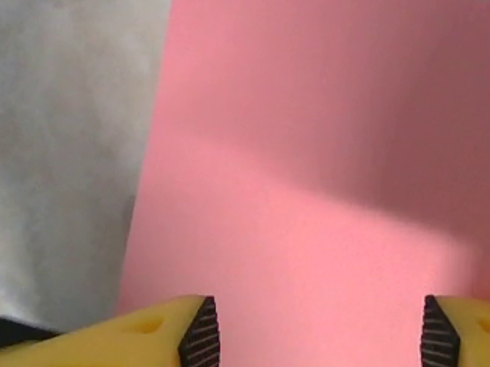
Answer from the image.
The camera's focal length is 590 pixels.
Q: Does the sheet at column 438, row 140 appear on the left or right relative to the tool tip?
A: Right!
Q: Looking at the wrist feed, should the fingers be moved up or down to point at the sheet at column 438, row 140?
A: Up, toward the sheet at column 438, row 140.
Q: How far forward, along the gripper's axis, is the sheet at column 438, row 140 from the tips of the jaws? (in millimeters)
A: The sheet at column 438, row 140: 14 mm.
